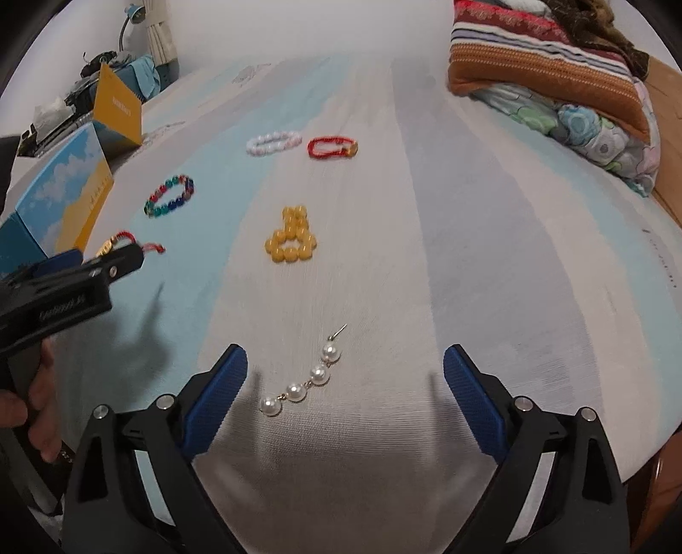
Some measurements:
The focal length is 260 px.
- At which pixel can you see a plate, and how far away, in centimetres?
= not found
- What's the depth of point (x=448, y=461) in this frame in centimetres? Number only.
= 11
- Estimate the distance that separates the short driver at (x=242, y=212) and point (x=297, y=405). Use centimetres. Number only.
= not visible
